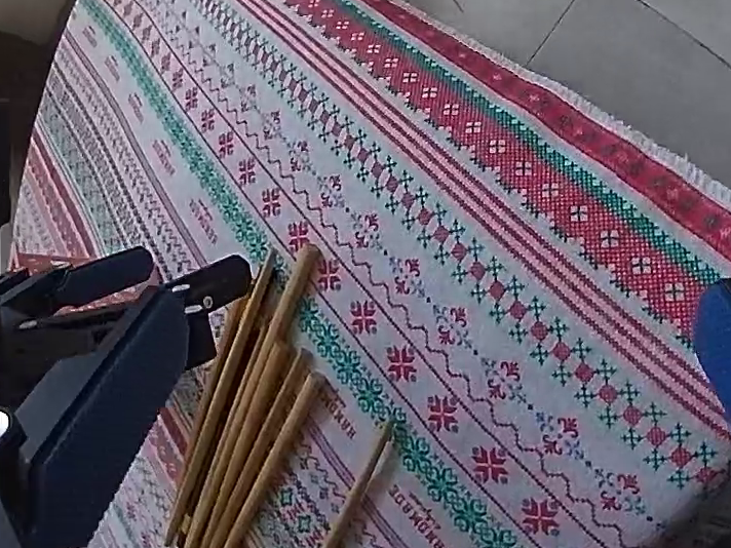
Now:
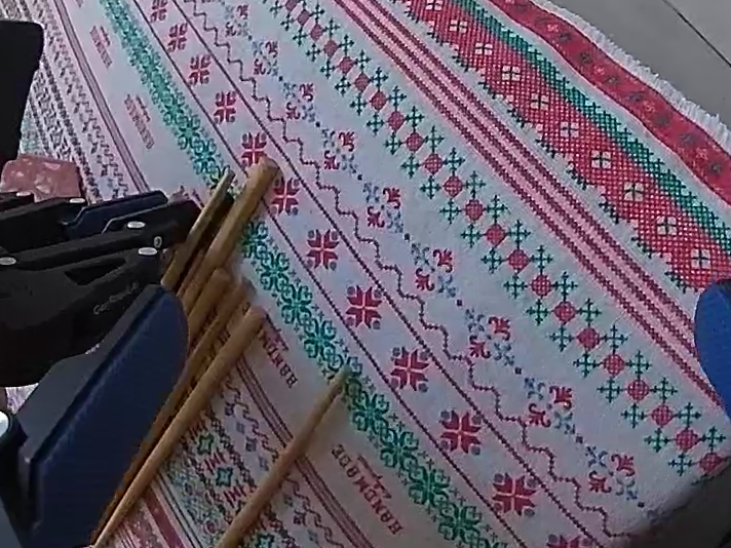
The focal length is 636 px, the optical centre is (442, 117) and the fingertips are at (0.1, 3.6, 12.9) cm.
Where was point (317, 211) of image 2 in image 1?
[355, 285]
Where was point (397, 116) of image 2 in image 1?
[408, 196]
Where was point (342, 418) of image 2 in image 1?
[395, 462]
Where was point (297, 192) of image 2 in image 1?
[337, 270]
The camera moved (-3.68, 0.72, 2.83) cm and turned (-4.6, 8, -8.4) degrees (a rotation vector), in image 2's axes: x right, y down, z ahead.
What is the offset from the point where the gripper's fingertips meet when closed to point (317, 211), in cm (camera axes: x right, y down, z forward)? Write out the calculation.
In image 1: (355, 285)
Lens distortion: small
With the camera's turn undone = (355, 285) rotated by (4.6, -8, 8.4) degrees = (244, 215)
Shift in x = 244 - 317 = -73 px
Pixels from centre = 244 - 442 = -198 px
Depth = (focal length * move right - pixels from centre * move ahead) / shift = (636 * (-3.68) - (-198) * 2.83) / (-73) = (-2340.48 - (-560.34)) / (-73) = -1780.14 / (-73) = 24.4 cm
Right of the camera = (x - centre x) * depth / focal length = (317 - 442) * 24.4 / 636 = -4.8 cm
Down from the camera = (y - centre y) * depth / focal length = (211 - 117) * 24.4 / 636 = 3.6 cm
From the fingertips = (right, down, depth) - fingertips = (-4.8, 3.6, 24.4) - (0.1, 3.6, 12.9) = (-4.9, 0.0, 11.5) cm
Would the fingertips close on that exact spot? no
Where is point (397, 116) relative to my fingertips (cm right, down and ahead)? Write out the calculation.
In image 1: (408, 196)
Lens distortion: small
With the camera's turn undone = (408, 196) rotated by (4.6, -8, 8.4) degrees = (311, 133)
Shift in x = 311 - 397 = -86 px
Pixels from centre = 311 - 442 = -131 px
Depth = (focal length * move right - pixels from centre * move ahead) / shift = (636 * (-3.68) - (-131) * 2.83) / (-86) = (-2340.48 - (-370.73)) / (-86) = -1969.75 / (-86) = 22.9 cm
Right of the camera = (x - centre x) * depth / focal length = (397 - 442) * 22.9 / 636 = -1.6 cm
Down from the camera = (y - centre y) * depth / focal length = (116 - 117) * 22.9 / 636 = 0.0 cm
From the fingertips = (right, down, depth) - fingertips = (-1.6, 0.0, 22.9) - (0.1, 3.6, 12.9) = (-1.7, -3.6, 10.0) cm
Would the fingertips close on that exact spot? no
